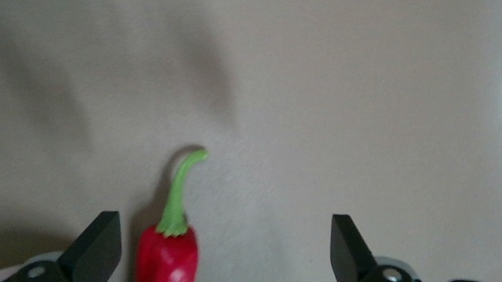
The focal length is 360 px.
Tell me the distance from the viewpoint to the chili pepper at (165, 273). Roughly is fine.
About 19 centimetres.
Right or left: which way to slide the gripper toward the chili pepper?
Left.
How big a vertical shift, in the end effector's frame, aims the gripper at the chili pepper? Roughly is fine.
Down 3 centimetres.
